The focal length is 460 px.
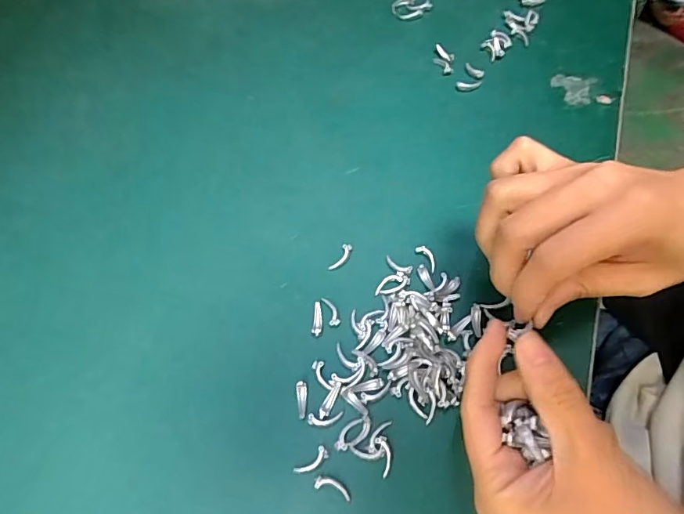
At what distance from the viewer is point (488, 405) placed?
0.667 feet

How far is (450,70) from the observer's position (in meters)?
0.376

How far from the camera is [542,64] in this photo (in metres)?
0.374

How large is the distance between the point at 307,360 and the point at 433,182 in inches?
6.06

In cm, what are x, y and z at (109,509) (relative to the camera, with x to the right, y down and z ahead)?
(-12.2, 13.3, 24.3)

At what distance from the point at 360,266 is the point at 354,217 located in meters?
0.039

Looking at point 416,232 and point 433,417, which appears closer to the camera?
point 433,417

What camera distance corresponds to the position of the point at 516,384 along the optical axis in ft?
0.697

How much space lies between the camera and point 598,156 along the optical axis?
1.072 ft

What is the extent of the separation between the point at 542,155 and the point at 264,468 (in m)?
0.215

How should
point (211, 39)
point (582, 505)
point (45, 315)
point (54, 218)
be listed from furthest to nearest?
1. point (211, 39)
2. point (54, 218)
3. point (45, 315)
4. point (582, 505)

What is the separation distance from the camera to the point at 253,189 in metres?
0.338

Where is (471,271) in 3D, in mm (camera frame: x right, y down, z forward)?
(82, 9, 291)

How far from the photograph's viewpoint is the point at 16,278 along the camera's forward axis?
0.313 m

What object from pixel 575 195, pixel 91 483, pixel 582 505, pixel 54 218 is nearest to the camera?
pixel 582 505

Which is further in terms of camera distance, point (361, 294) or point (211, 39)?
point (211, 39)

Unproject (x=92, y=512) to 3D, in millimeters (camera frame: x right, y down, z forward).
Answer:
(-131, 134, 243)

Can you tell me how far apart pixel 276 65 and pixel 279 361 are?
0.258 metres

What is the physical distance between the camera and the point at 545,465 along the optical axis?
18.7 centimetres

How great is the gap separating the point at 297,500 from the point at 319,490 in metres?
0.013

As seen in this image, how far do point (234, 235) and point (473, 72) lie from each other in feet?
0.755

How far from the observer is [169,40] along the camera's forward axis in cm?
42.0

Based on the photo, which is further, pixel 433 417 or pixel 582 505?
pixel 433 417
